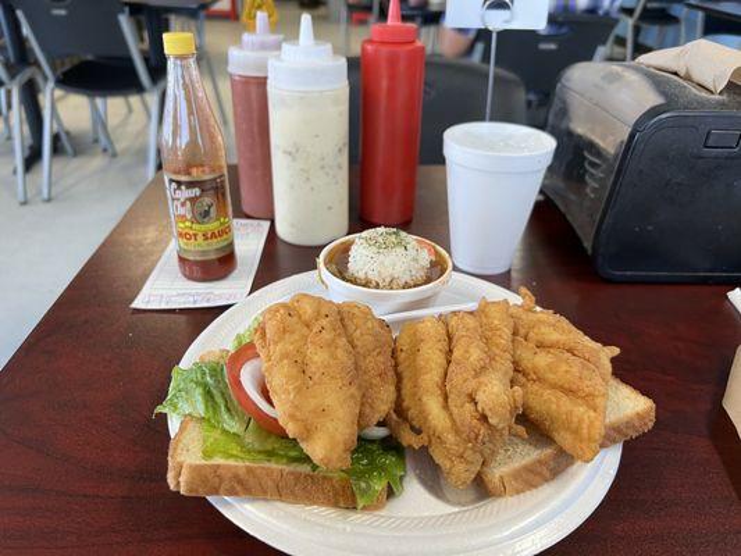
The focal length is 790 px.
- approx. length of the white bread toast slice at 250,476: 0.12m
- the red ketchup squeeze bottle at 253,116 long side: 0.18m
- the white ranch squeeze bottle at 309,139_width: 0.06m
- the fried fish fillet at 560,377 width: 0.06m
